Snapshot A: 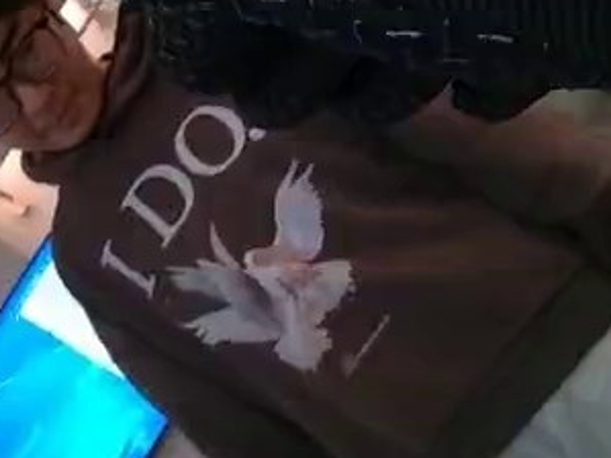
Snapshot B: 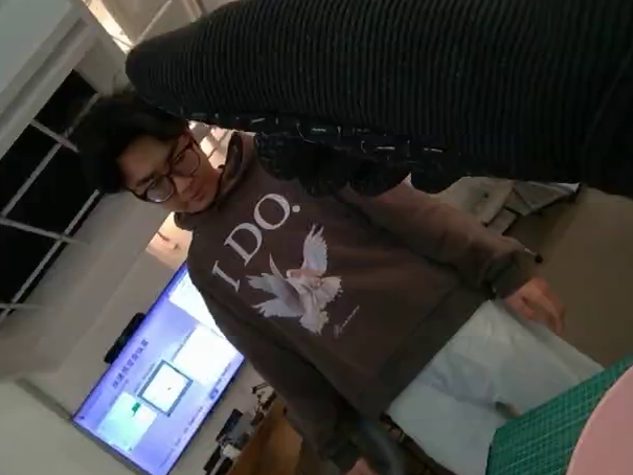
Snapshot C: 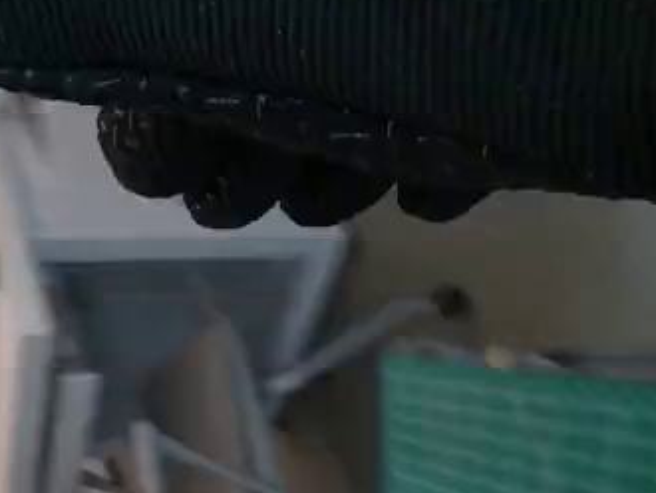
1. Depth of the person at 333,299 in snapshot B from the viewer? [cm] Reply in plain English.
Roughly 64.7 cm.
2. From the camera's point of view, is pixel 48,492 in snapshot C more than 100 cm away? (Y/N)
Y
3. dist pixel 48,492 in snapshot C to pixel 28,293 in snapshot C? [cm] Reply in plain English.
Roughly 39.9 cm.
